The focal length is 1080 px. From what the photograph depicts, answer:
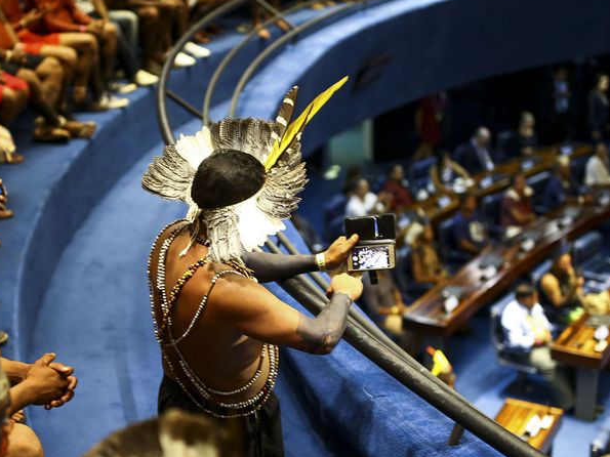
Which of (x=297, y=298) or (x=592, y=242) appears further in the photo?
(x=592, y=242)

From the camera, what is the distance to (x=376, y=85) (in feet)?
39.1

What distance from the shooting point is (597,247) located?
1228 centimetres

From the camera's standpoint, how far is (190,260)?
9.60 ft

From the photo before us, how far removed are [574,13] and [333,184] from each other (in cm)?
446

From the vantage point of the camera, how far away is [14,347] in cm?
408

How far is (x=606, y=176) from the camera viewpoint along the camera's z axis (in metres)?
14.4

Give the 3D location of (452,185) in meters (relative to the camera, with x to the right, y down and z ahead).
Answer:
(1.84, -0.53, 13.63)

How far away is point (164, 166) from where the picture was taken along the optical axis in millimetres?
3139

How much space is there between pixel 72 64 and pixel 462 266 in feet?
20.5

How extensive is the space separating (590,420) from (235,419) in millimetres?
7292

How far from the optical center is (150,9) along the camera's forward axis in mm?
8345

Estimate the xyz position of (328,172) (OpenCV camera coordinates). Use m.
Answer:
(0.36, -0.86, 16.72)

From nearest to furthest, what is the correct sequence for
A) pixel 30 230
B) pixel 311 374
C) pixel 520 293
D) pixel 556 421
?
pixel 311 374 → pixel 30 230 → pixel 556 421 → pixel 520 293

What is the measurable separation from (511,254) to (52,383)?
910 cm

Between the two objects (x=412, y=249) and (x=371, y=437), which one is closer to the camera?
(x=371, y=437)

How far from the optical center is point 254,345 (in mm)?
3024

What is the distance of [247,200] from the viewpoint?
295 centimetres

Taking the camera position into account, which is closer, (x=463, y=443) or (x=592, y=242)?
(x=463, y=443)

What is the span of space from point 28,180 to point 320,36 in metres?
4.92

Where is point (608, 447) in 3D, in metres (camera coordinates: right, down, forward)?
(2.06, 1.49, 7.38)

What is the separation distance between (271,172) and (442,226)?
9.29 meters

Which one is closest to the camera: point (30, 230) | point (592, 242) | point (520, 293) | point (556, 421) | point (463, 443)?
point (463, 443)
